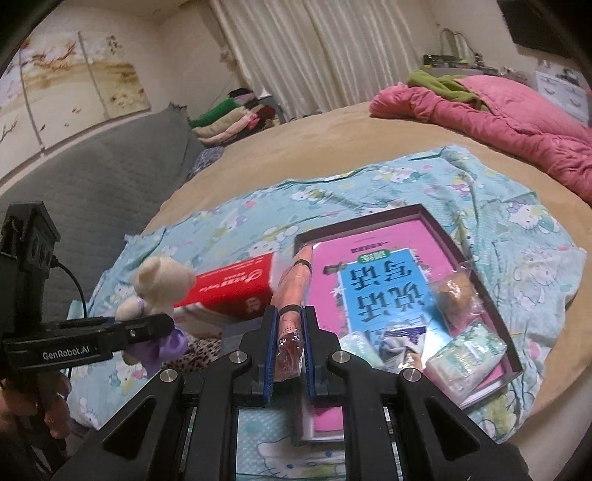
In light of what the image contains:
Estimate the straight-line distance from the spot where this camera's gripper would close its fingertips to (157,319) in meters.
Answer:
0.107

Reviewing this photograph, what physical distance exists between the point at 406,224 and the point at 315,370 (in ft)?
1.118

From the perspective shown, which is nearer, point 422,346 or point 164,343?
point 164,343

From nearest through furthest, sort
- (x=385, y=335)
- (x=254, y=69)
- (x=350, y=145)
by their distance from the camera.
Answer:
(x=385, y=335) → (x=350, y=145) → (x=254, y=69)

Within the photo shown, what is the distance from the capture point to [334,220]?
44.2 cm

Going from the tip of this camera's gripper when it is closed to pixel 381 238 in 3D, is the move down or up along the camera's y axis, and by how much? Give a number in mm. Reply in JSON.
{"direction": "up", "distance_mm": 60}

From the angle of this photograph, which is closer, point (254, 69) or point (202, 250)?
point (202, 250)

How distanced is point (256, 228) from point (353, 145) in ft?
1.595

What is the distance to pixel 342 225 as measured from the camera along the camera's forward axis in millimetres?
369

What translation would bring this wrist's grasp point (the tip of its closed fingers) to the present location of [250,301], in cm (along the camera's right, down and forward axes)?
(-4.7, 1.6, 11.7)

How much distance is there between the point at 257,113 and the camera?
1.953 meters

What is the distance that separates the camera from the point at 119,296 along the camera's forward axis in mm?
498

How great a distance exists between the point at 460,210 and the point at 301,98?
2.674 meters

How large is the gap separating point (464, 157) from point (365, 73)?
102.48 inches

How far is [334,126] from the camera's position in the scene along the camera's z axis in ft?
3.411

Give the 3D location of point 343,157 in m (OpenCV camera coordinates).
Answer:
(0.163, -0.301, 0.663)

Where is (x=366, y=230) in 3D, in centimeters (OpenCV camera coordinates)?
(12.4, -3.8, 36.7)

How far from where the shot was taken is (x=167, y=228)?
0.726 meters

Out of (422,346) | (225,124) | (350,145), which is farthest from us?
(225,124)

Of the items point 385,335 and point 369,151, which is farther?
point 369,151

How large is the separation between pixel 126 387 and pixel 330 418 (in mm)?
356

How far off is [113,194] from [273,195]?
78.4cm

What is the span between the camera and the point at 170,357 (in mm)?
156

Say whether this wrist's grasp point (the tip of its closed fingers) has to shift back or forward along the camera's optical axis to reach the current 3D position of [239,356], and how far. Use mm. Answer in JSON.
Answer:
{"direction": "back", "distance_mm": 52}

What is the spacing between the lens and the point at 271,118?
6.910 feet

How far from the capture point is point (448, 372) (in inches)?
5.91

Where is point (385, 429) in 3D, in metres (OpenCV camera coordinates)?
(0.024, 0.046, 0.043)
